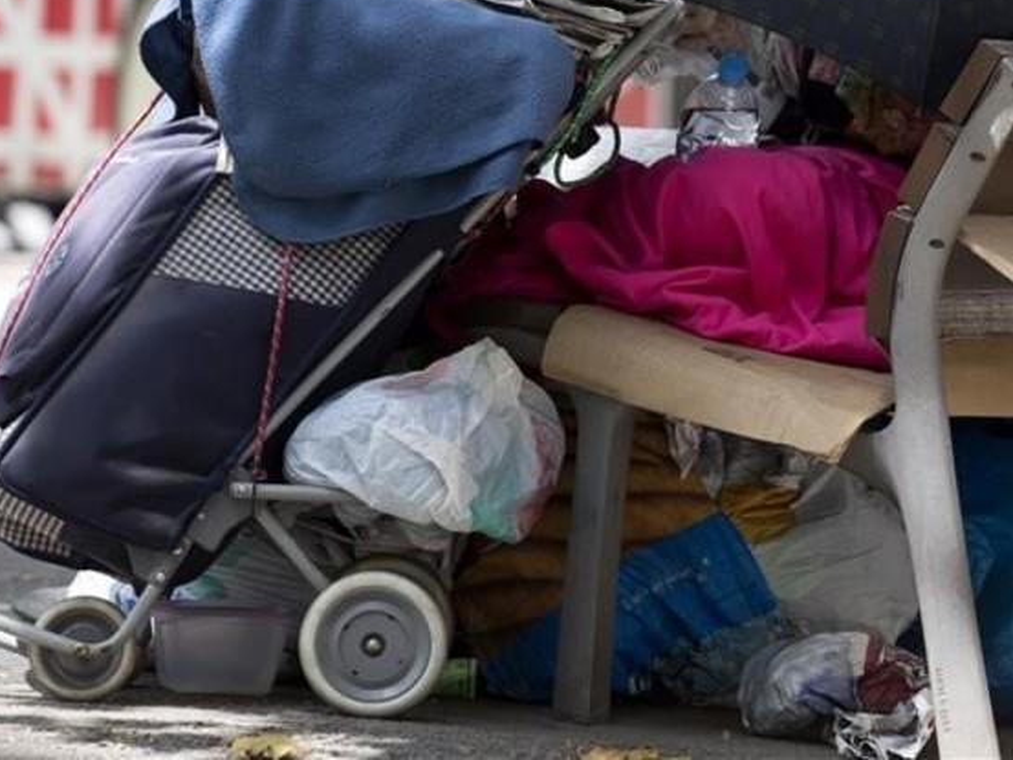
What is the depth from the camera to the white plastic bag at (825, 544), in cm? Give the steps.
Opposite edges: (835, 468), (835, 630)
Physical size across the view ~ 24.5 cm
Apparent size = 630 - 468 = 162 px
Focal length ~ 7120 px
Distance from the camera = focal length * physical size / apparent size = 7120 * 24.5 / 162 = 1076.8 cm
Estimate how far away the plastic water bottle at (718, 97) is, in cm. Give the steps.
Opposite edges: (727, 52), (727, 147)
Physical size across the view ~ 14.7 cm
Apparent size = 147 - 52 = 95 px
Distance from the camera = focal length * physical size / apparent size = 7120 * 14.7 / 95 = 1101.7 cm
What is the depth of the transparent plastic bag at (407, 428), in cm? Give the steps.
Opposite edges: (285, 446), (565, 446)
Physical size across the view ~ 39.6 cm
Apparent size = 565 - 285 = 280 px
Distance from the camera = focal length * physical size / apparent size = 7120 * 39.6 / 280 = 1007.0 cm
